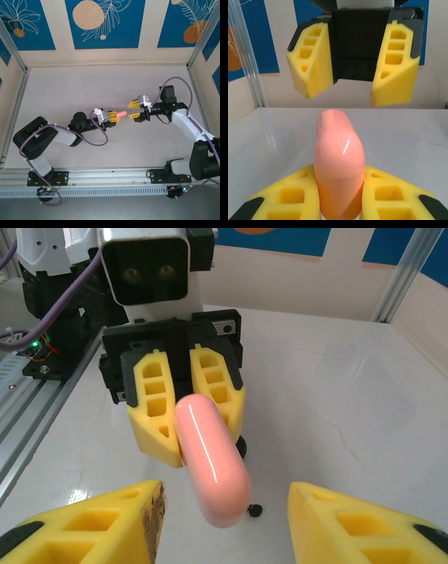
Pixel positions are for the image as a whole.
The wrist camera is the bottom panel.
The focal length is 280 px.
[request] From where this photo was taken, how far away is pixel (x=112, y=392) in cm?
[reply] 20.2
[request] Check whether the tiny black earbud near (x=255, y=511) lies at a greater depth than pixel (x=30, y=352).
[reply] no
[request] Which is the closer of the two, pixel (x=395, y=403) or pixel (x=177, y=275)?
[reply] pixel (x=177, y=275)
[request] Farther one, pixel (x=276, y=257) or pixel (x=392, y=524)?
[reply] pixel (x=276, y=257)
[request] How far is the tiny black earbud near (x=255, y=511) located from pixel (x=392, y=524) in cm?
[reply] 25.3
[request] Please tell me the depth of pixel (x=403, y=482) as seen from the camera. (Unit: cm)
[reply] 35.6
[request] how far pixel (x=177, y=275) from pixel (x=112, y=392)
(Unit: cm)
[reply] 10.0
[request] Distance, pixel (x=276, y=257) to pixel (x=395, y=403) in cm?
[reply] 45.9
